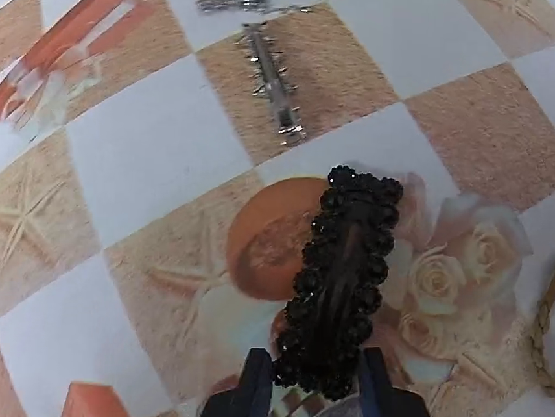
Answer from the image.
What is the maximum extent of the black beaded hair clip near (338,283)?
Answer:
7.8 cm.
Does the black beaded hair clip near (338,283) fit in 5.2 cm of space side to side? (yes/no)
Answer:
Yes.
